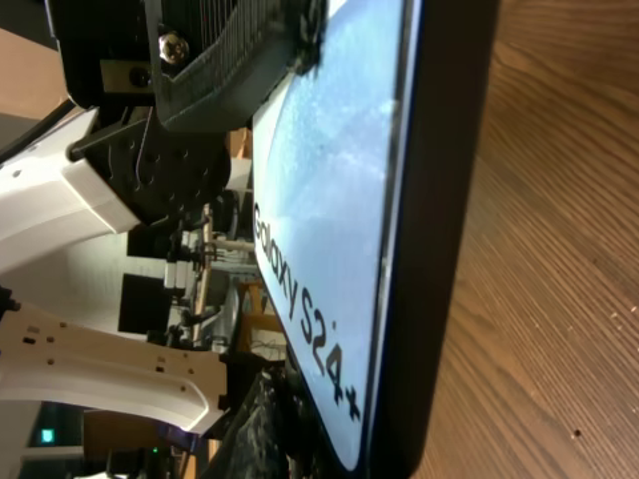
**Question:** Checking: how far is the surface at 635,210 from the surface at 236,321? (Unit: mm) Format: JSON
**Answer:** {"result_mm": 1817}

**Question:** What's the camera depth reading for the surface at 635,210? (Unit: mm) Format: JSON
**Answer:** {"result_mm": 222}

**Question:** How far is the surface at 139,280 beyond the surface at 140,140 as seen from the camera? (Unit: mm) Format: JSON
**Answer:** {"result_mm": 2331}

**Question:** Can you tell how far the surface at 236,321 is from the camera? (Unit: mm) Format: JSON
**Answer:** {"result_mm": 1918}

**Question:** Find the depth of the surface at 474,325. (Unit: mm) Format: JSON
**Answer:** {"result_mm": 325}

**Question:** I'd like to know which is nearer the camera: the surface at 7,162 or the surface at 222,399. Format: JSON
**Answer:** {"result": "surface at 7,162"}

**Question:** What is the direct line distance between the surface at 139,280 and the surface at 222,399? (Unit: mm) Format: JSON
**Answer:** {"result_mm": 2354}

